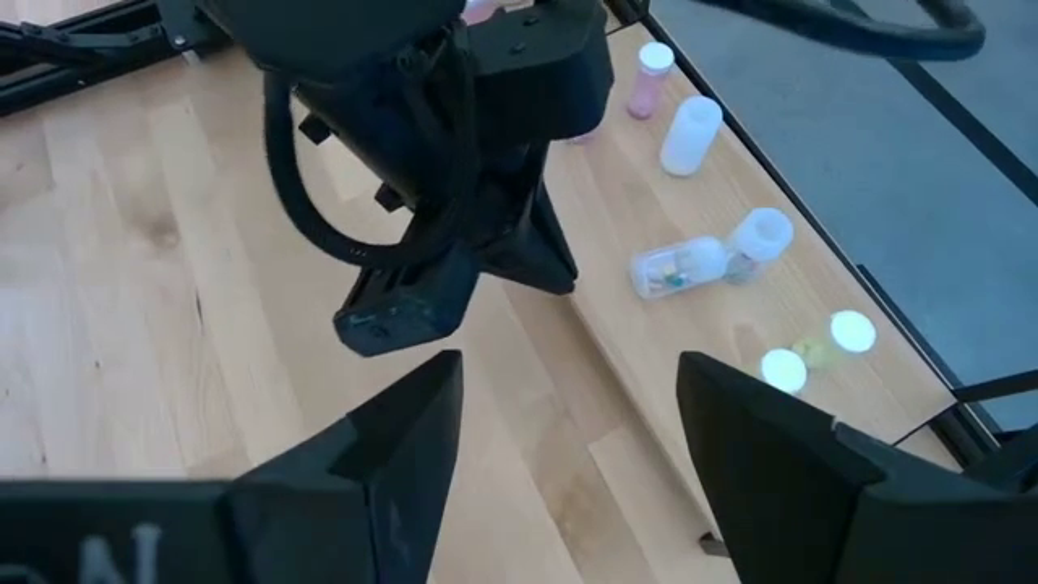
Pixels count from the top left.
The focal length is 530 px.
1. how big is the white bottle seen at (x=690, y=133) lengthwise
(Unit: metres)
0.066 metres end to end.
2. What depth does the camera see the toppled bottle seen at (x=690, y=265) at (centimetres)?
37.8 centimetres.
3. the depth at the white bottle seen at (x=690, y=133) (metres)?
That's 0.387 metres.
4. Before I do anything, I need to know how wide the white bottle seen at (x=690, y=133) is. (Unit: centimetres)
Probably around 3.2 centimetres.
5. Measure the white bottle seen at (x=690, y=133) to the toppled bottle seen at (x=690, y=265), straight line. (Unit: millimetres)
I get 98 millimetres.
